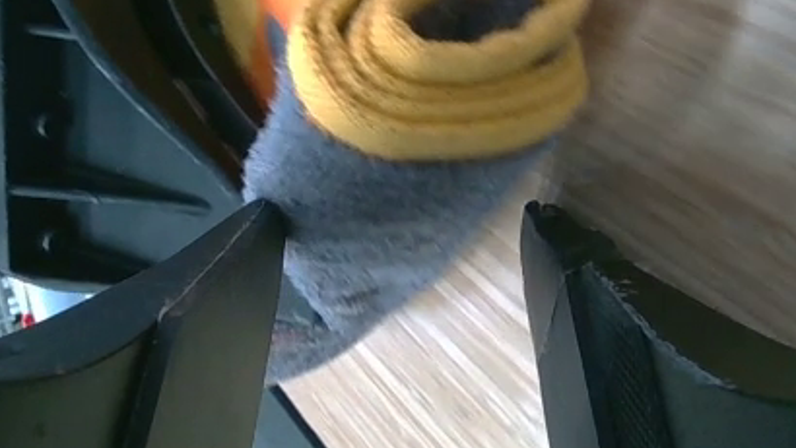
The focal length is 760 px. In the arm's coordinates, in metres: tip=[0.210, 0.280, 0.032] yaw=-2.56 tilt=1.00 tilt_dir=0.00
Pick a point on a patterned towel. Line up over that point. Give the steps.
Patterned towel: at (418, 68)
Spot straight below the gripper: (493, 192)
Offset right in the picture ≈ 0.021 m (as if seen from straight overhead; perspective puts the point's pixel left of the landing spot)
Offset up in the picture ≈ 0.040 m
Picture right, in the arm's axes = (cos(yaw), sin(yaw)) = (cos(-2.56), sin(-2.56)) = (-0.836, -0.549)
Picture up, in the arm's axes = (-sin(yaw), cos(yaw)) = (0.549, -0.836)
Move = offset right · picture right + offset up · picture up = 0.021 · (-0.836, -0.549) + 0.040 · (0.549, -0.836) = (0.004, -0.045) m
Goal = tip + move = (0.210, 0.280) + (0.004, -0.045) = (0.214, 0.235) m
Length of the move = √(0.004² + (-0.045)²) = 0.045 m
Lined up to begin with (within 0.02 m)? 0.045 ≥ 0.02, so no
